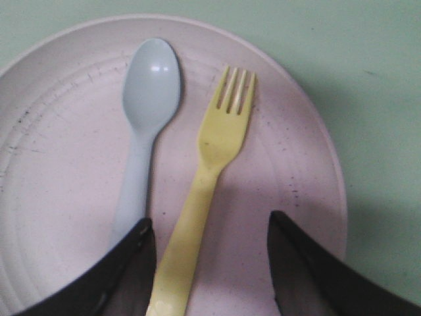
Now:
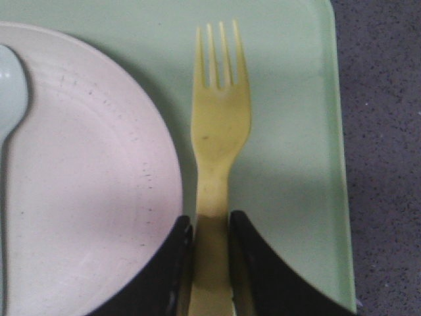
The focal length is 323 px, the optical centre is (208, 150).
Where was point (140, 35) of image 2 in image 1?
[293, 37]
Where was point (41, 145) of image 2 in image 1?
[186, 146]
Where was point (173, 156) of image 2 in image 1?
[337, 173]
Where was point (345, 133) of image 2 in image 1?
out of view
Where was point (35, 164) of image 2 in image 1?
[179, 165]
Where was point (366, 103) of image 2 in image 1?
out of view
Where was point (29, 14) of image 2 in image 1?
[183, 11]
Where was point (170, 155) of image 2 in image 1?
[331, 171]
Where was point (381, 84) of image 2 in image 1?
out of view
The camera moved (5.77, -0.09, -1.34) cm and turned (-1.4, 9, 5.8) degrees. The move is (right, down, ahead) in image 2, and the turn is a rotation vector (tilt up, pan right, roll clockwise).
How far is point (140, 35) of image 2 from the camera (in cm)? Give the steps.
Match in image 1: (293, 37)
Lens distortion: small
Corrected for the turn = (293, 37) rotated by (1.4, -9, -5.8) degrees = (229, 26)
Parallax in x = 229 - 140 = 89 px
Pixels from centre = 229 - 208 = 21 px
Depth = (focal length * move right - pixels from centre * move ahead) / parallax = (323 * 5.77 - 21 * (-1.34)) / 89 = (1863.71 - (-28.14)) / 89 = 1891.85 / 89 = 21.3 cm
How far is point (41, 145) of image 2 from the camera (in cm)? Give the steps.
Match in image 1: (186, 146)
Lens distortion: small
Corrected for the turn = (186, 146) rotated by (1.4, -9, -5.8) degrees = (133, 143)
Parallax in x = 133 - 41 = 92 px
Pixels from centre = 133 - 208 = -75 px
Depth = (focal length * move right - pixels from centre * move ahead) / parallax = (323 * 5.77 - (-75) * (-1.34)) / 92 = (1863.71 - 100.5) / 92 = 1763.21 / 92 = 19.2 cm
